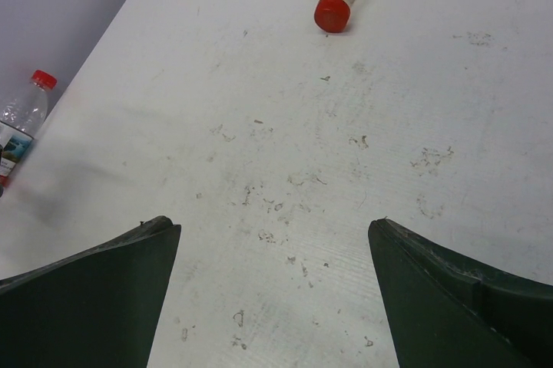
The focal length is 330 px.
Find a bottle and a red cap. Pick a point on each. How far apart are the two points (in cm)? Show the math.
Bottle: pixel (22, 113), depth ≈ 55.0 cm
Red cap: pixel (330, 15), depth ≈ 38.3 cm
Difference in the image plane ≈ 49.4 cm
Depth difference = 55.0 − 38.3 = 16.7 cm
Distance = √(difference in the image plane² + depth difference²) = √(49.4² + 16.7²) = 52.1 cm
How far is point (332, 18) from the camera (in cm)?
38.5
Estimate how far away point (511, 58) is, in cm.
31.6
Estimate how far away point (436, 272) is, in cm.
8.9
